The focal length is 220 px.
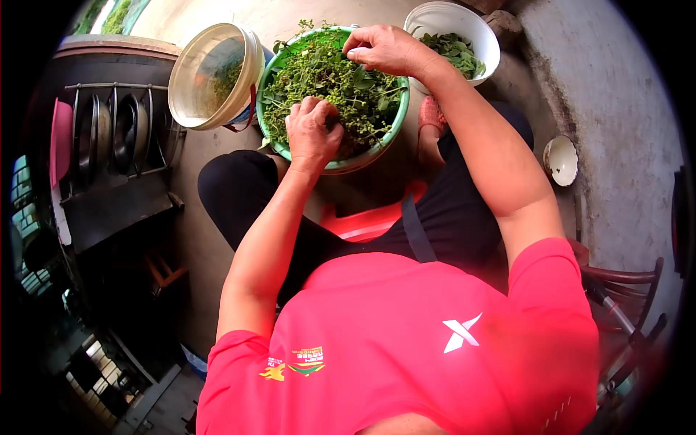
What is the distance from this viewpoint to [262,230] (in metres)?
0.300

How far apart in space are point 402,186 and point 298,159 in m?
0.524

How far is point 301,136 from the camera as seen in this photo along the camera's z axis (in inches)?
12.67

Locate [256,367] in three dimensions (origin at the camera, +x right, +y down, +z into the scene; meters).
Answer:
(-0.092, 0.145, 0.171)

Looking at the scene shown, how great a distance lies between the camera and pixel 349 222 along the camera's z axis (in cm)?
57.7

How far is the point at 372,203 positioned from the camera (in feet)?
2.692

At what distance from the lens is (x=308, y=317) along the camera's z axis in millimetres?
218

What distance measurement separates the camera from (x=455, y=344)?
15.6 centimetres

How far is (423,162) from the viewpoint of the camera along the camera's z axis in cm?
64.1

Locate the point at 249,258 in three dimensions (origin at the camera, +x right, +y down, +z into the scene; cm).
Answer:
(-14.1, 5.2, 28.6)

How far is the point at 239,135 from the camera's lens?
2.562 ft

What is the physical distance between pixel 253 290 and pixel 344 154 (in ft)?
0.979

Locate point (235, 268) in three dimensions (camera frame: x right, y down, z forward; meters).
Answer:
(-0.164, 0.067, 0.285)

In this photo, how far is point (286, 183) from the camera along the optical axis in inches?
13.27

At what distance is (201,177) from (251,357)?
311mm

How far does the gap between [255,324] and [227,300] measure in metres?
0.052

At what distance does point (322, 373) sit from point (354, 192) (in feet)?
2.300
